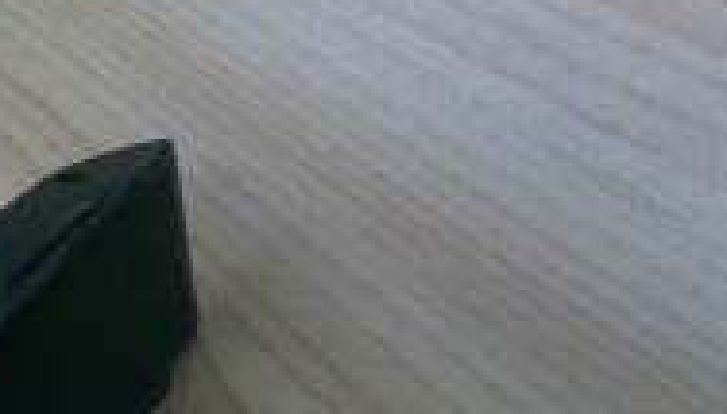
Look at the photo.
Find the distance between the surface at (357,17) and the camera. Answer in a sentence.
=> It's about 0.116 m away.
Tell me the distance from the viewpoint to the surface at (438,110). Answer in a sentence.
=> It's about 0.109 m away.
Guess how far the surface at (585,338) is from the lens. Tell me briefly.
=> Roughly 0.096 m from the viewpoint.
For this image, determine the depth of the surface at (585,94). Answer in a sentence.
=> The depth is 0.106 m.
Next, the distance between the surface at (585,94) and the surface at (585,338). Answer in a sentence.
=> The distance is about 0.031 m.
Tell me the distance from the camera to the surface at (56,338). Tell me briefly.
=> Approximately 0.069 m.
